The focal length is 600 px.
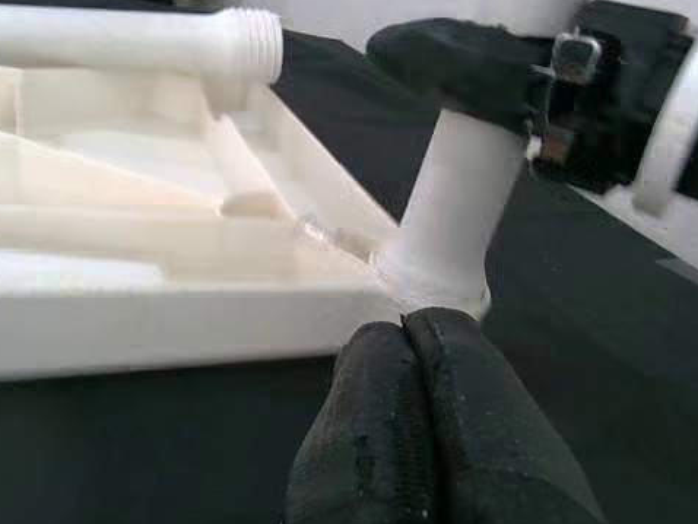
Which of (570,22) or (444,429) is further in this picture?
(570,22)

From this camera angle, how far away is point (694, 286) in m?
0.442

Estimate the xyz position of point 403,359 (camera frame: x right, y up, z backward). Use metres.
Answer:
(0.007, -0.013, -0.077)

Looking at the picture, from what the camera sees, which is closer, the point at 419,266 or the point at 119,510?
the point at 119,510

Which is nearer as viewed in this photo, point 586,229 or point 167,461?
point 167,461

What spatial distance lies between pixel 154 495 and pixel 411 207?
0.467 ft

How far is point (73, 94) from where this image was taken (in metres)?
0.359

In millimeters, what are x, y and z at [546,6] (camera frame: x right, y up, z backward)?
(63, 81, -186)

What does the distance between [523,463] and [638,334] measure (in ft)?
1.094

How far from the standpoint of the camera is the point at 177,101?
0.401m

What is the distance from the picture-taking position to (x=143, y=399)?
0.202 metres

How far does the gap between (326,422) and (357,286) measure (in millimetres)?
158

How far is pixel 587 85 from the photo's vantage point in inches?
7.11

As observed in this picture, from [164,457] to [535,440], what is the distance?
0.497 feet

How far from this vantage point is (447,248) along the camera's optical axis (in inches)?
9.47

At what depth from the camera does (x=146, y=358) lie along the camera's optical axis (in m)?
0.201

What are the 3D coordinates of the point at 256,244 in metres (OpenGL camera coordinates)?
(-0.036, 0.007, -0.239)

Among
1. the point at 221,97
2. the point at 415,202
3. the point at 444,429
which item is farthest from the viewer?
the point at 221,97

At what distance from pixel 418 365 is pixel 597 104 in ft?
0.461

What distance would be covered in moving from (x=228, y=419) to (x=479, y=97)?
0.136 m

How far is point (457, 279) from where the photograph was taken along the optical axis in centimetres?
24.5

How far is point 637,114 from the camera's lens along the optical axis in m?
0.177

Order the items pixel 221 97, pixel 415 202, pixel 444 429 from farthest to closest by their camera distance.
1. pixel 221 97
2. pixel 415 202
3. pixel 444 429
